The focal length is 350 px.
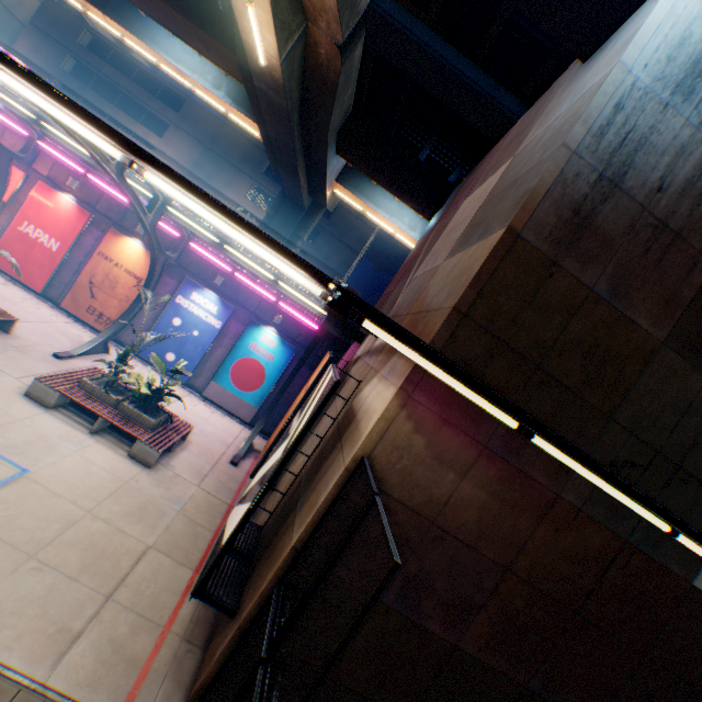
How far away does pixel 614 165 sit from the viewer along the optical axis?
548 centimetres

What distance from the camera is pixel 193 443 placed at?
12.8 metres

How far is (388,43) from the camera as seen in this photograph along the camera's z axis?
12.5 metres

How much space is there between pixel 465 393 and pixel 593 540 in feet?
14.4

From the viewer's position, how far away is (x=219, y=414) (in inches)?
654

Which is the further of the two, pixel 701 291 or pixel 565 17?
pixel 565 17

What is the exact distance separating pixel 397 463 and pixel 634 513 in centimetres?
416

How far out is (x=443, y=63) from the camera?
12.7 meters

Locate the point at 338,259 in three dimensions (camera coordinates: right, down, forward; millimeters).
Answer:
(-1344, -9761, 37406)

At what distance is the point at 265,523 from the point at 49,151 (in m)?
17.7

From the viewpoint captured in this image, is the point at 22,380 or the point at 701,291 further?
the point at 22,380

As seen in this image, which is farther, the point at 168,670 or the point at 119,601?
the point at 119,601

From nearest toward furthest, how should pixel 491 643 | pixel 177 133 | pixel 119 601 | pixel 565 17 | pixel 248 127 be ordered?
pixel 491 643 < pixel 119 601 < pixel 565 17 < pixel 248 127 < pixel 177 133

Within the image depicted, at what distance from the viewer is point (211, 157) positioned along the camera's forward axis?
35.8 metres

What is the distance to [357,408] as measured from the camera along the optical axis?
283 inches

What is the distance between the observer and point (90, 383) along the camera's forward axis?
10.5 meters

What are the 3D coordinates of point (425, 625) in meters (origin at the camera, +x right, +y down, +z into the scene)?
(1.21, 4.50, 5.75)

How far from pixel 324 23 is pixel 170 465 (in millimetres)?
14208

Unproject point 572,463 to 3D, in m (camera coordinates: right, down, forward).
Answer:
(2.51, 1.28, 3.99)

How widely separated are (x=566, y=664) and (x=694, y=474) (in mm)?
3898

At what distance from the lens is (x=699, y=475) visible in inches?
234

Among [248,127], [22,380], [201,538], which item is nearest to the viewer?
[201,538]

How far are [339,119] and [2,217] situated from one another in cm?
1570
